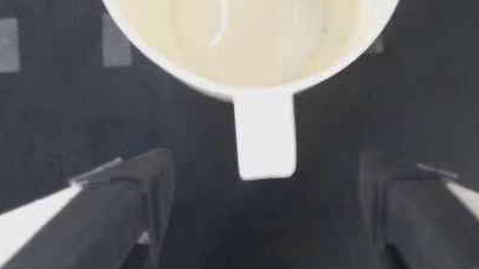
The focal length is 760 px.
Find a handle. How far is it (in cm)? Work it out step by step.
Pixel: (265, 130)
Edge pixels: (235, 137), (295, 133)
Apparent span = sqrt((295 - 235)^2 + (137 - 133)^2) = 60 px
Real span: about 1.6 cm
Distance = focal length * real span / apparent span = 760 * 1.6 / 60 = 20.3 cm
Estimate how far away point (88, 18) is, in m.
0.270
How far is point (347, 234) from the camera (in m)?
0.270
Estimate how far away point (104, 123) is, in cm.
26.9
